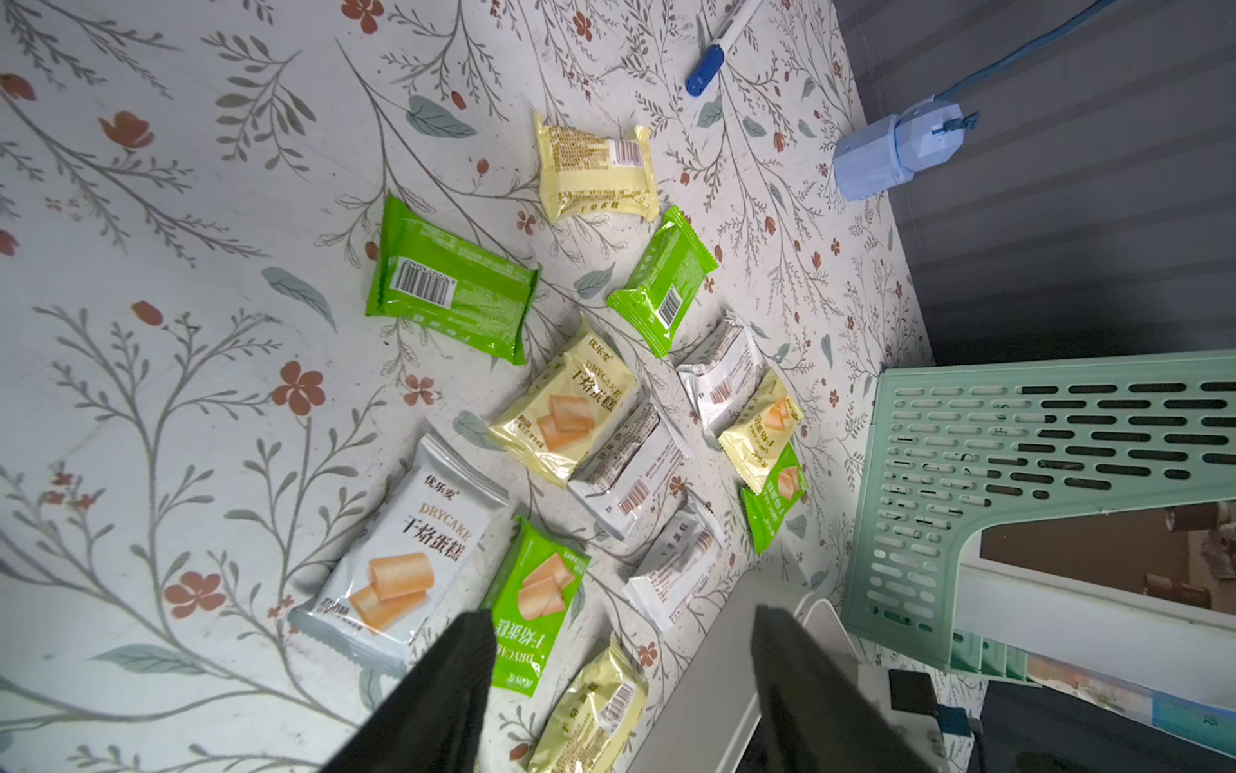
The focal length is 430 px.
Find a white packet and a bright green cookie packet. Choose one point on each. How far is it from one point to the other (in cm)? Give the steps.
White packet: at (393, 578), depth ≈ 18.9 cm
Bright green cookie packet: at (534, 589), depth ≈ 22.6 cm
Gap in the image plane ≈ 5.9 cm
Depth gap = 22.6 - 18.9 = 3.7 cm
Straight-line distance = sqrt(gap in the image plane^2 + depth gap^2) = sqrt(5.9^2 + 3.7^2) = 7.0 cm
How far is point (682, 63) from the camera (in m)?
0.319
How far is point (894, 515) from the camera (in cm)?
42.7
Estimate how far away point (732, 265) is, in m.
0.347
